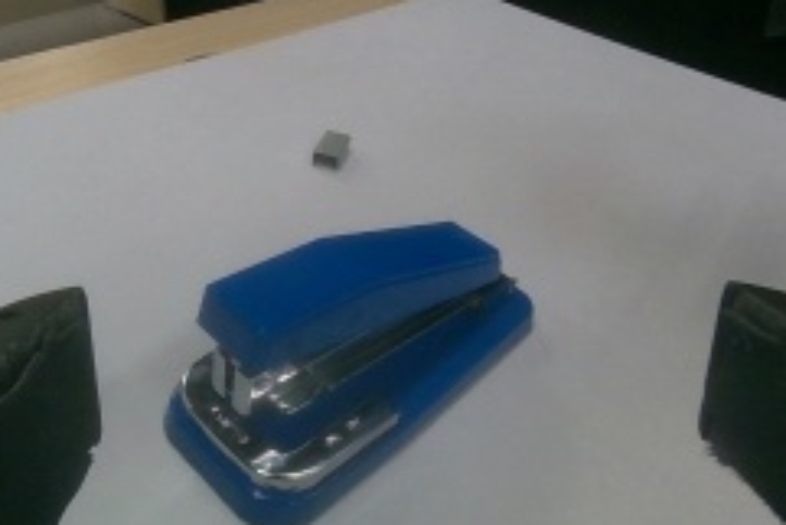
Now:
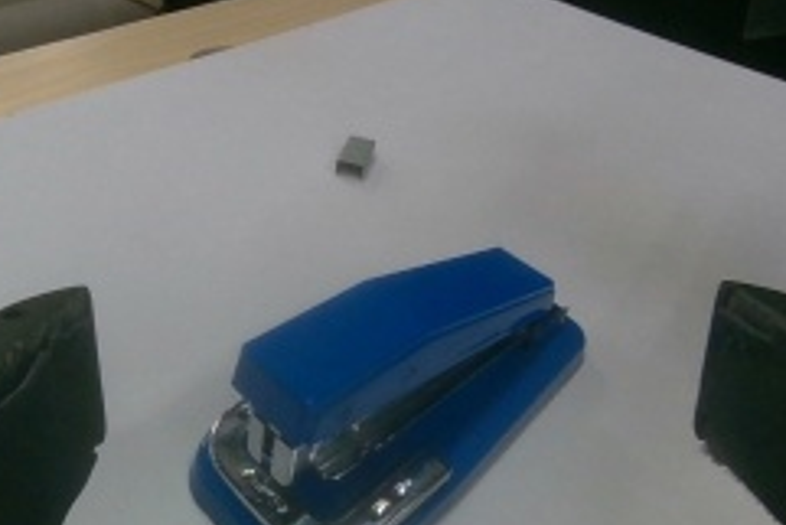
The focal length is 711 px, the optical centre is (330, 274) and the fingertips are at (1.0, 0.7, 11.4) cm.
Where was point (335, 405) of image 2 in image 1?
[285, 335]
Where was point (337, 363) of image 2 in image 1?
[288, 302]
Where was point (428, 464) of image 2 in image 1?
[378, 407]
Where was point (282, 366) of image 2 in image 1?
[239, 302]
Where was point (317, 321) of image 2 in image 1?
[273, 267]
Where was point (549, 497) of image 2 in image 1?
[492, 442]
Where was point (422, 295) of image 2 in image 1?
[370, 252]
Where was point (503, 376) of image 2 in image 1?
[453, 336]
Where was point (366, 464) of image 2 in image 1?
[320, 402]
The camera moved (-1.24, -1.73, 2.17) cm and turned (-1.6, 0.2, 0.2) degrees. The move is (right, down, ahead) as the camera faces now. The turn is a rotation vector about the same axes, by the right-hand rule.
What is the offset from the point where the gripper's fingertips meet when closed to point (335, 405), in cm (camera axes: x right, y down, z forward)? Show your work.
Same point in image 1: (285, 335)
Lens distortion: small
With the camera's turn undone = (285, 335) rotated by (1.6, -0.2, -0.2) degrees = (283, 315)
Disparity in y = 315 - 405 = -90 px
Pixels from centre = 315 - 274 = 41 px
Depth = (focal length * move down - pixels from centre * move ahead) / disparity = (711 * (-1.73) - 41 * 2.17) / (-90) = (-1230.03 - 88.97) / (-90) = -1319 / (-90) = 14.7 cm
Right of the camera = (x - centre x) * depth / focal length = (335 - 330) * 14.7 / 711 = 0.1 cm
Down from the camera = (y - centre y) * depth / focal length = (405 - 274) * 14.7 / 711 = 2.7 cm
From the fingertips = (right, down, depth) - fingertips = (0.1, 2.7, 14.7) - (1.0, 0.7, 11.4) = (-0.9, 2.0, 3.3) cm
If I closed now, would that point be between the fingertips? no
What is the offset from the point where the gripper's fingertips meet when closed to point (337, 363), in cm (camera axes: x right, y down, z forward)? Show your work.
Same point in image 1: (288, 302)
Lens distortion: small
With the camera's turn undone = (288, 302) rotated by (1.6, -0.2, -0.2) degrees = (286, 282)
Disparity in y = 282 - 363 = -81 px
Pixels from centre = 282 - 274 = 8 px
Depth = (focal length * move down - pixels from centre * move ahead) / disparity = (711 * (-1.73) - 8 * 2.17) / (-81) = (-1230.03 - 17.36) / (-81) = -1247.39 / (-81) = 15.4 cm
Right of the camera = (x - centre x) * depth / focal length = (337 - 330) * 15.4 / 711 = 0.2 cm
Down from the camera = (y - centre y) * depth / focal length = (363 - 274) * 15.4 / 711 = 1.9 cm
From the fingertips = (right, down, depth) - fingertips = (0.2, 1.9, 15.4) - (1.0, 0.7, 11.4) = (-0.8, 1.2, 4.0) cm
If I closed now, would that point be between the fingertips? no
